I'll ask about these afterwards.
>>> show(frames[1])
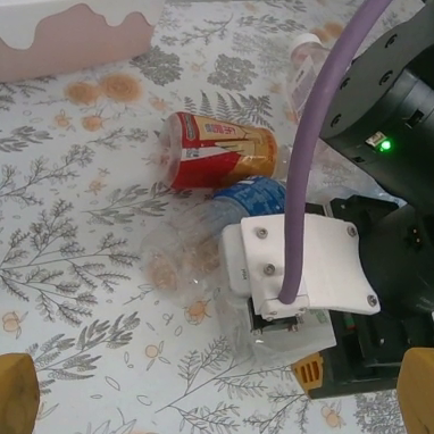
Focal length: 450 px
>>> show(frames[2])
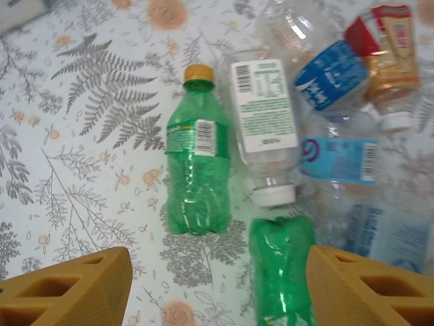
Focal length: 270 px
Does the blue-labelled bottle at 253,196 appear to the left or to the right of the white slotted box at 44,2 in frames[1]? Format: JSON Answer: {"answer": "right"}
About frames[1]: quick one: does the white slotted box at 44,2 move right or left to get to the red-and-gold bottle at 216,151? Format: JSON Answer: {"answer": "right"}
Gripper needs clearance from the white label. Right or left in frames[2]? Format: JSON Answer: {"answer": "left"}
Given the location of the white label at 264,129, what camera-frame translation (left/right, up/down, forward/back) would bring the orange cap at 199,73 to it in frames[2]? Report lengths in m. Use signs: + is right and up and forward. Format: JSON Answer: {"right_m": 0.063, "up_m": -0.054, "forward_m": 0.002}
